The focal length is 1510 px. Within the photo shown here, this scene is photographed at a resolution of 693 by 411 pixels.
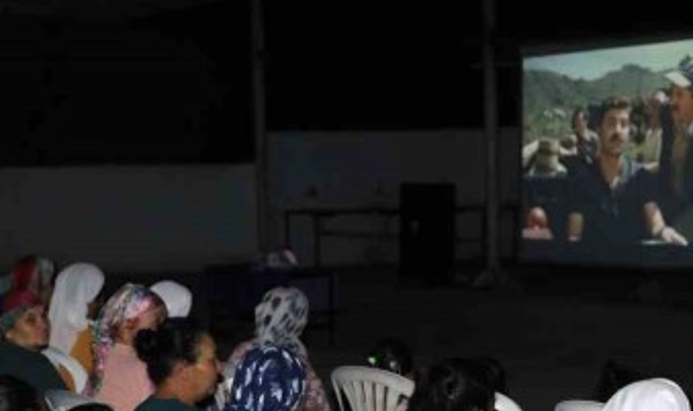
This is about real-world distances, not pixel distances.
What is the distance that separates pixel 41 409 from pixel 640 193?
1125 cm

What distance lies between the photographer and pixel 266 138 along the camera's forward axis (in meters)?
20.4

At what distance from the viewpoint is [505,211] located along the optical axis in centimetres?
2135

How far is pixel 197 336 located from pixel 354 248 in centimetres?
1714

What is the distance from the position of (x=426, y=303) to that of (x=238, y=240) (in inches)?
272

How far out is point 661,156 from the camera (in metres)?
14.0

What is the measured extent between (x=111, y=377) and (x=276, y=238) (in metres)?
16.2

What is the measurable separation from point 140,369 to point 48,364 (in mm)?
491

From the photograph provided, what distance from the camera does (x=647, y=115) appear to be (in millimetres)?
14235

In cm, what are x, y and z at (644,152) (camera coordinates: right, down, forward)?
(280, -49, 1420)

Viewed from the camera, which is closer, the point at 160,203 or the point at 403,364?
the point at 403,364

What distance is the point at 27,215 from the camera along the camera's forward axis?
20735mm

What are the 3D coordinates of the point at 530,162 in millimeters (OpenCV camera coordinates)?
(1936, -448, 15919)

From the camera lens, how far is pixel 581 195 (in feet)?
49.8

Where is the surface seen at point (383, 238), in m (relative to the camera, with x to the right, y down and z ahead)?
(0.52, 0.47, 21.35)

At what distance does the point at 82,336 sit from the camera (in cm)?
633

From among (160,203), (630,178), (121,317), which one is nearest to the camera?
(121,317)

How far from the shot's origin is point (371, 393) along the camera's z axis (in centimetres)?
528

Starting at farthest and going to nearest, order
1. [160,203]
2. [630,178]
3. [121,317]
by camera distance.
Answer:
[160,203] → [630,178] → [121,317]

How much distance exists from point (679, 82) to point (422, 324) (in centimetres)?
320

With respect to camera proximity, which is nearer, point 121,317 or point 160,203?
point 121,317

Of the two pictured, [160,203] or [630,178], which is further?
[160,203]

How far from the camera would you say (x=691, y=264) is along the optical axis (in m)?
13.6
